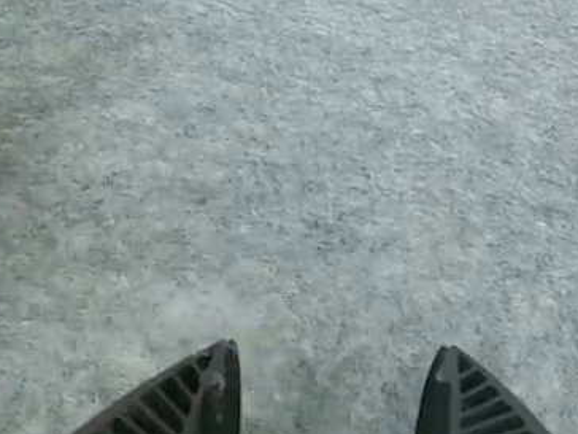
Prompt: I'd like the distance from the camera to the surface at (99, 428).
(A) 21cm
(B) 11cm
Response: (B)

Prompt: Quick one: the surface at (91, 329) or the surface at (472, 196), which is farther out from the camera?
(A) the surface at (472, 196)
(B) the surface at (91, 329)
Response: (A)

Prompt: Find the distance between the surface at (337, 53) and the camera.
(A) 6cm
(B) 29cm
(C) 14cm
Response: (B)

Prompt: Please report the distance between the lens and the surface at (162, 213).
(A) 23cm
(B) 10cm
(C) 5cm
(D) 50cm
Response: (A)

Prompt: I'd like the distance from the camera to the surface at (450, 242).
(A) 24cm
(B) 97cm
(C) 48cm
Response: (A)

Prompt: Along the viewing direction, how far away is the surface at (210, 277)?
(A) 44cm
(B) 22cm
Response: (B)

